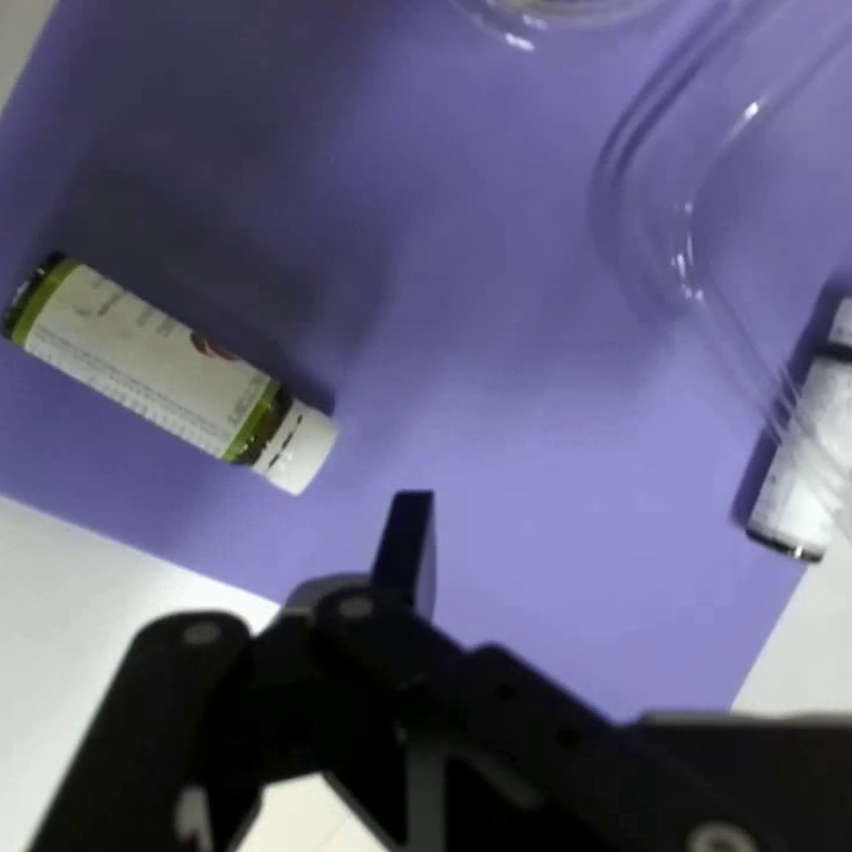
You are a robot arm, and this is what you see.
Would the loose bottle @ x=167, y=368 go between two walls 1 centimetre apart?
No
